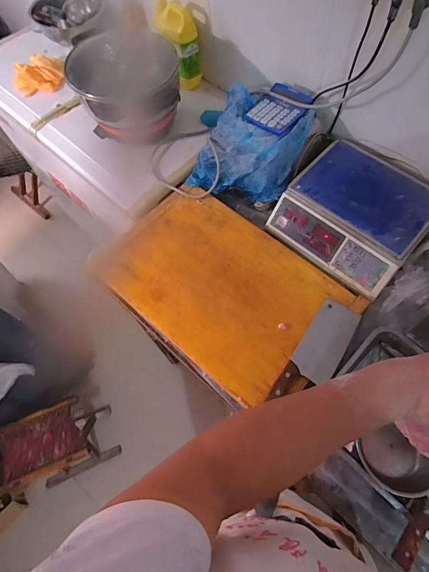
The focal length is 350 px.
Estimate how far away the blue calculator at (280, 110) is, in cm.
91.3
